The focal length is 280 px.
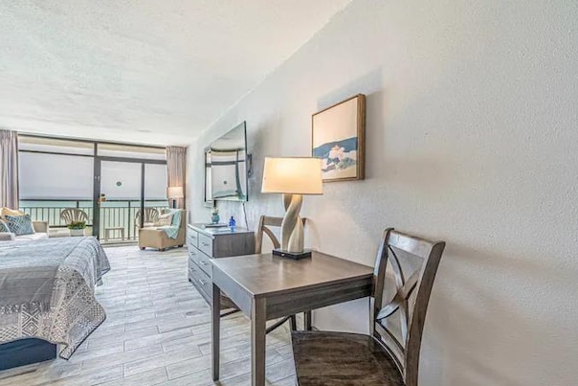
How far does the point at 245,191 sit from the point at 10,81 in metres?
2.79

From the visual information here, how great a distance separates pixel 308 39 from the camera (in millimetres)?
2237

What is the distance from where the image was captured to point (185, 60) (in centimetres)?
260

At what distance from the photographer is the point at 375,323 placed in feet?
4.30

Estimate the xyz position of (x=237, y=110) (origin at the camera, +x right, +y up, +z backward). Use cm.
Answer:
(-67, 109, -374)

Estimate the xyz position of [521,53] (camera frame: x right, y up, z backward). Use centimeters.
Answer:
(84, 51, -101)

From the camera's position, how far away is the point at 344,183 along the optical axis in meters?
1.86

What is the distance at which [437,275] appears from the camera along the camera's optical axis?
49.4 inches

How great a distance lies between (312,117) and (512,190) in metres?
1.40

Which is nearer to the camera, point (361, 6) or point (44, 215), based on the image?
point (361, 6)

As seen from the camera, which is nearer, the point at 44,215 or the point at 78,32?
the point at 78,32

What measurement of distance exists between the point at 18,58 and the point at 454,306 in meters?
3.80

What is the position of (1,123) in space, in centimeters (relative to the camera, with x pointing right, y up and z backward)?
(-479, 116, -479)

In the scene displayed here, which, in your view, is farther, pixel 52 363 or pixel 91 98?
pixel 91 98

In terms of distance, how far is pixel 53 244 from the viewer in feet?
8.90

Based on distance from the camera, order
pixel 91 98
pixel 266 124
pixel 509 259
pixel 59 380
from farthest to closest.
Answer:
pixel 91 98 > pixel 266 124 > pixel 59 380 > pixel 509 259

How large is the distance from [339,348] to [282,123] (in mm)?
1942

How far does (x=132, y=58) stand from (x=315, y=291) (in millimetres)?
2578

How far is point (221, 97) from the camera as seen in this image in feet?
11.6

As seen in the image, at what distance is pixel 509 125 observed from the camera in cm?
103

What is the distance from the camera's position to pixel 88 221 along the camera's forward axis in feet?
20.3

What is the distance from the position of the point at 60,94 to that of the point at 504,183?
14.5 feet

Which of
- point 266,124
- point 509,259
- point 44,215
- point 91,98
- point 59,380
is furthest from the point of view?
point 44,215
